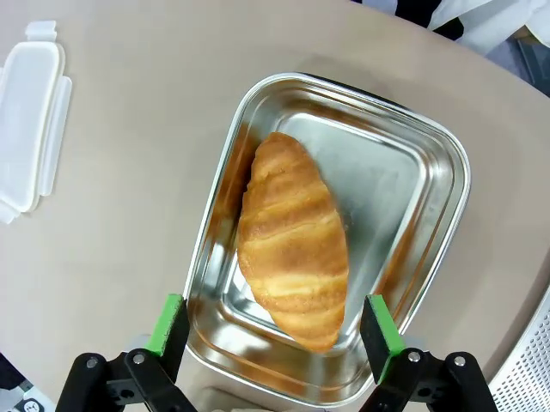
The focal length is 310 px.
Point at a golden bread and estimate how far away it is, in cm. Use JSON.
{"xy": [292, 240], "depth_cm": 17.0}
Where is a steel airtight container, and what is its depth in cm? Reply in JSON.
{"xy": [430, 163], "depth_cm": 18.0}
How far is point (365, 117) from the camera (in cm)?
17.5
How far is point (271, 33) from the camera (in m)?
0.193
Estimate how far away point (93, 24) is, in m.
0.219
